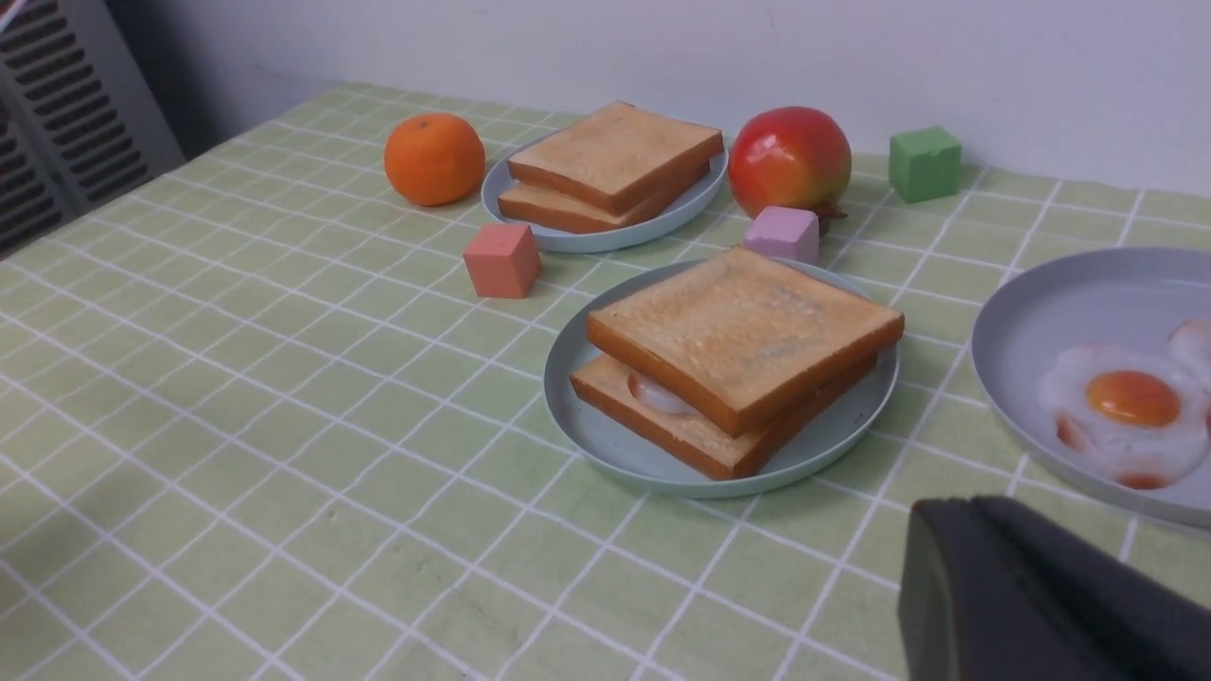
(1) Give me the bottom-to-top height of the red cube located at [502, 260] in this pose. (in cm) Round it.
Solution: I'd say 4 centimeters.
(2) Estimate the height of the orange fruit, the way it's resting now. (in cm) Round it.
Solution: Its top is 6 centimeters up.
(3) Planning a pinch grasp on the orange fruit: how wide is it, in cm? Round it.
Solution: About 8 centimeters across.
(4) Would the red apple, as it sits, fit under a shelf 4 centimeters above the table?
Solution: no
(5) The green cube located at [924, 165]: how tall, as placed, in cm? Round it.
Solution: It's 4 centimeters tall.
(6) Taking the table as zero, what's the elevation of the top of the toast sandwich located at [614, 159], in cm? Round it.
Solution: Its top is 4 centimeters up.
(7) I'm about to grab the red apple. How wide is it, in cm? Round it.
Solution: Approximately 8 centimeters.
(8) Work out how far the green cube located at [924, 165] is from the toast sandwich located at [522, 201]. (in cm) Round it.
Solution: 28 centimeters
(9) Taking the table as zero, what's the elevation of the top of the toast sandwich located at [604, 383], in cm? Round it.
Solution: Its top is 2 centimeters up.
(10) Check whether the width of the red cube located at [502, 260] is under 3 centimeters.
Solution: no
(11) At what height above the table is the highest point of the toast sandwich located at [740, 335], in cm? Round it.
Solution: It reaches 5 centimeters.
